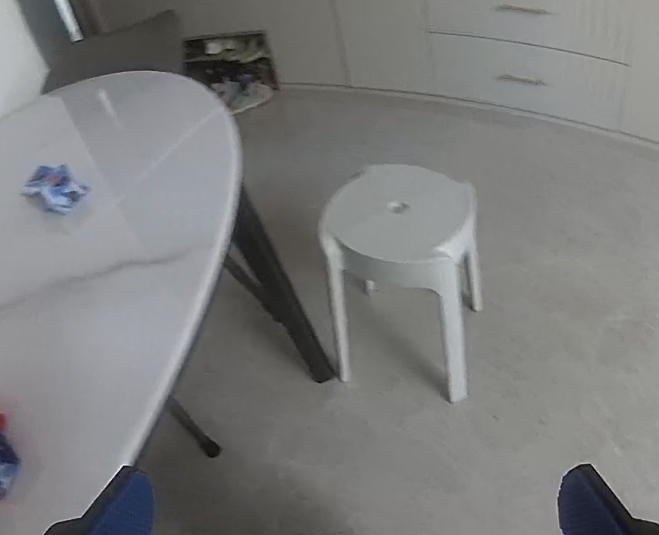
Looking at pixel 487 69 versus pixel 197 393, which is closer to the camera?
pixel 197 393

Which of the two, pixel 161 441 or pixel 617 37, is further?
pixel 617 37

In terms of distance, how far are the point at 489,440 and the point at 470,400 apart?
10.9cm

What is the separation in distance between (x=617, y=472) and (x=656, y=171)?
3.929 feet

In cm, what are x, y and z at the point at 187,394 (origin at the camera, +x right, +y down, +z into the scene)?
(-37.6, 32.6, 122.4)

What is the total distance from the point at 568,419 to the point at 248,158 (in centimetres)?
153.6

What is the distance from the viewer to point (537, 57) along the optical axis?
64.28 inches

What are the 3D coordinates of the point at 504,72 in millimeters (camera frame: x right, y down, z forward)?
(669, -787, 1750)

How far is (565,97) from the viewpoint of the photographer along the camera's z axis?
5.522ft

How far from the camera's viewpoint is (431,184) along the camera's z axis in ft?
3.096

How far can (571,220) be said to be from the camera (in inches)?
55.37

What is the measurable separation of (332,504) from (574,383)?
62.5 cm

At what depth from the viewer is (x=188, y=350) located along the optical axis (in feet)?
1.211

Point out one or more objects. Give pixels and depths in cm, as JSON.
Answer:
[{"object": "table", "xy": [101, 255], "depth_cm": 46.6}]

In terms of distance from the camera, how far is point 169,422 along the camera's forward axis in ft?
3.845

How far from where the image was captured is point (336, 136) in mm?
1955

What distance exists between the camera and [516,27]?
1592 millimetres

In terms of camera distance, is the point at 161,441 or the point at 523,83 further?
the point at 523,83
